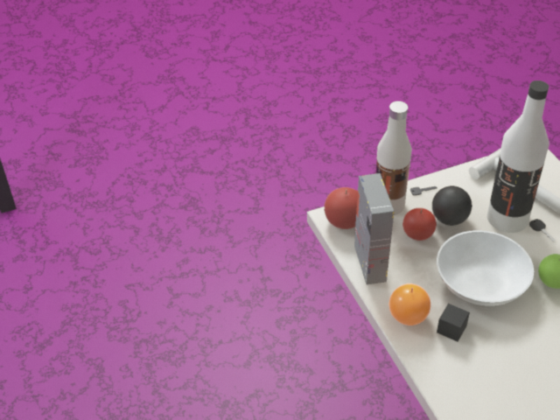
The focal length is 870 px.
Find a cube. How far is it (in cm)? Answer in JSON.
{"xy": [452, 322], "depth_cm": 138.3}
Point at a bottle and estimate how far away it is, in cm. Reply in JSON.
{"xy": [395, 157], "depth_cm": 151.1}
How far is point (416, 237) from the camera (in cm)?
153.8
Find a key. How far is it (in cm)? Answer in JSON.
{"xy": [540, 227], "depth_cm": 157.8}
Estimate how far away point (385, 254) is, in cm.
144.2
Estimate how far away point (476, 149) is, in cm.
266.2
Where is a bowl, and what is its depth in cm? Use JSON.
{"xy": [485, 268], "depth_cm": 150.8}
